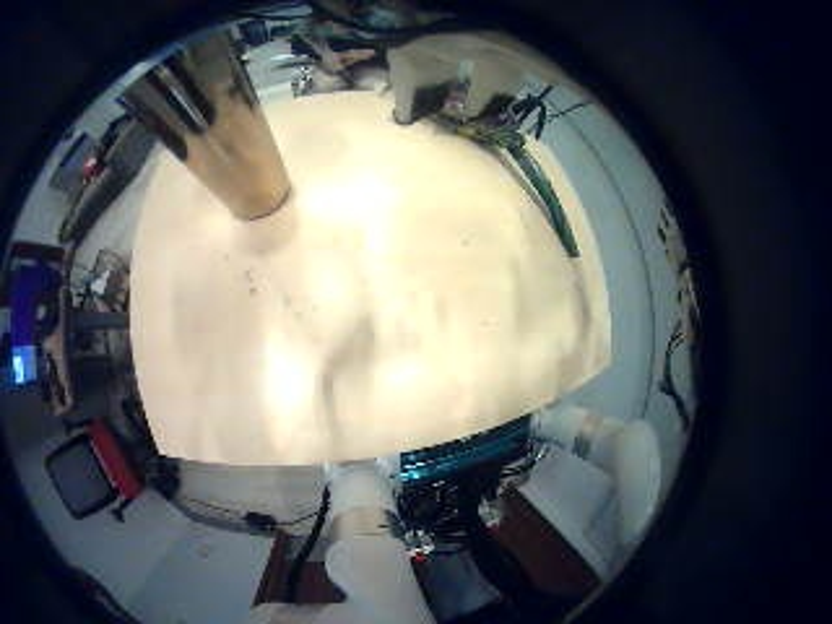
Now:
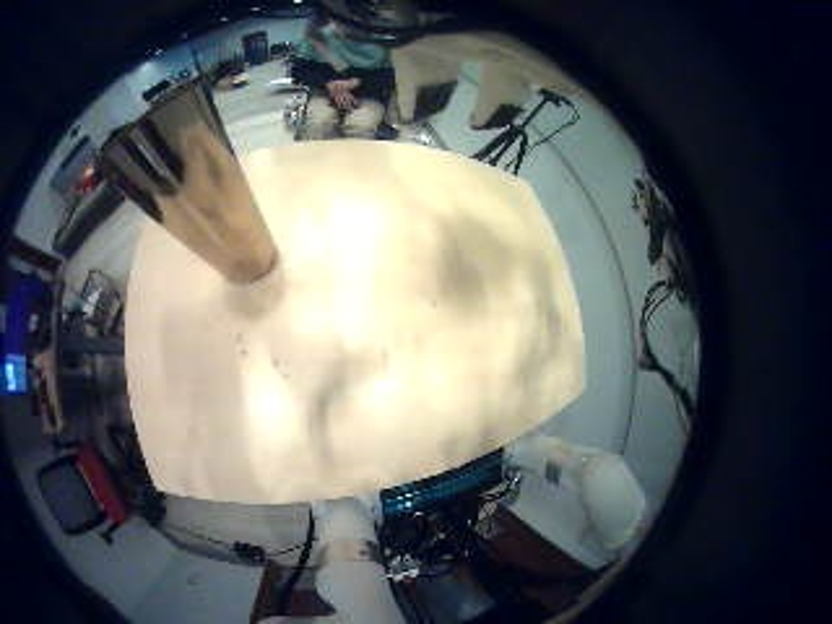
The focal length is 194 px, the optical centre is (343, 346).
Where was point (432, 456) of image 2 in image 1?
[459, 416]
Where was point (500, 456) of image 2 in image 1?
[526, 425]
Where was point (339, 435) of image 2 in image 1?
[357, 387]
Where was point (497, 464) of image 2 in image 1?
[522, 433]
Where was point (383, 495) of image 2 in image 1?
[403, 459]
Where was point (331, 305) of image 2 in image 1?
[351, 239]
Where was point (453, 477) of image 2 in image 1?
[474, 445]
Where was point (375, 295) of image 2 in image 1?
[400, 230]
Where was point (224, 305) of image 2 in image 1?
[234, 243]
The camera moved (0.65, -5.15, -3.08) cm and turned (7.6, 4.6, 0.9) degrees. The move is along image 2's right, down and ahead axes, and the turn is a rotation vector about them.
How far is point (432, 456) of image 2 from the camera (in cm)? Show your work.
In image 1: (459, 416)
Lens distortion: too large to triangulate
Depth by eye ≈ 29.9 cm
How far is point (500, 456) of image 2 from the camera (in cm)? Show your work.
In image 1: (526, 425)
Lens distortion: too large to triangulate
Depth by eye ≈ 34.8 cm
